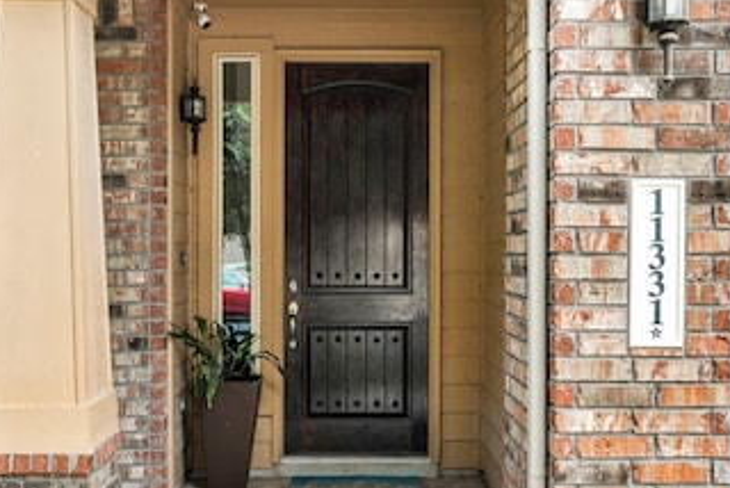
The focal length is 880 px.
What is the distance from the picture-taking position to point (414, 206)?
5.21 m

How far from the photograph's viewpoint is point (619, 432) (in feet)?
9.58

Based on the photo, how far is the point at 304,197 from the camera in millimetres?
5175

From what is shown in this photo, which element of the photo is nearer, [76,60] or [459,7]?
[76,60]

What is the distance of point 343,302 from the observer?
517 cm

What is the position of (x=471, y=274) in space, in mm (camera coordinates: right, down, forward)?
(620, 182, 5182)

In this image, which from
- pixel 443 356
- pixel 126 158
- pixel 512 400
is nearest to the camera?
pixel 512 400

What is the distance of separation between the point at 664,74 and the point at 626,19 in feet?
0.73

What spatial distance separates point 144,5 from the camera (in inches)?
174

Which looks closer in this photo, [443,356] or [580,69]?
[580,69]

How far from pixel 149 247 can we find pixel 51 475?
4.50 feet

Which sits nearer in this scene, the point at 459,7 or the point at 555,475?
the point at 555,475

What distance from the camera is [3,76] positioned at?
342cm

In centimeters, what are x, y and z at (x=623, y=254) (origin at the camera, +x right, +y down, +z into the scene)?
(86, 3, 294)

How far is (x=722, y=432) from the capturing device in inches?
115

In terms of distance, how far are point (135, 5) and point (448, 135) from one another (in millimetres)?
1879

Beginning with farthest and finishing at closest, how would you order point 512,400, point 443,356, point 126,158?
point 443,356
point 126,158
point 512,400

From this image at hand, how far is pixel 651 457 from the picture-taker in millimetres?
2916

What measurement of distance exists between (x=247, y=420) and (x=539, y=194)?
2355 mm

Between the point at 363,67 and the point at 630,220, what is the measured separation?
2.59 metres

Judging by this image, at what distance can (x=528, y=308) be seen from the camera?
10.2 ft

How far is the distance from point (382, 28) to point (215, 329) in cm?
198

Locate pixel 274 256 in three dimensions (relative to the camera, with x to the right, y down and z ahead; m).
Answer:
(-0.52, 0.07, 5.12)
